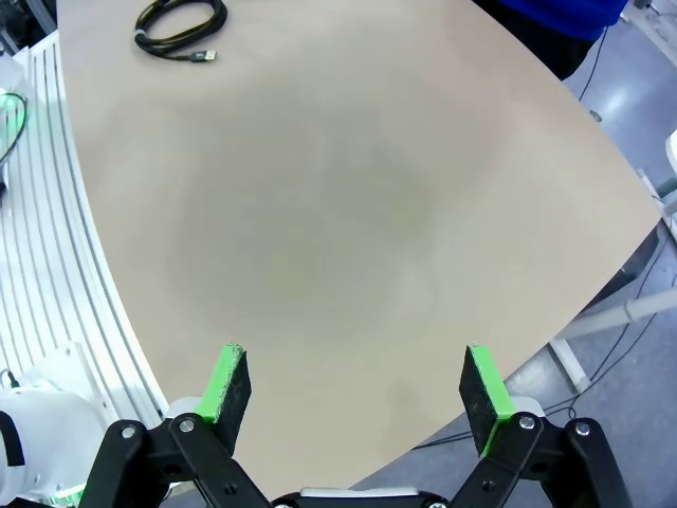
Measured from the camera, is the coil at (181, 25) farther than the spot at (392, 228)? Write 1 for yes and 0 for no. 1
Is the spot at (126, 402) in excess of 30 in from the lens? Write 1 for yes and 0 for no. 0
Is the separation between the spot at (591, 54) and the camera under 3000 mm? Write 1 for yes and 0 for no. 1
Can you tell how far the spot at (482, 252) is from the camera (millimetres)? That's 352 mm.
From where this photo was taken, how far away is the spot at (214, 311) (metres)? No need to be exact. It's roughly 0.33 m from the lens.
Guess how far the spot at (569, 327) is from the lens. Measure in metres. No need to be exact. About 1.07 m from the camera.
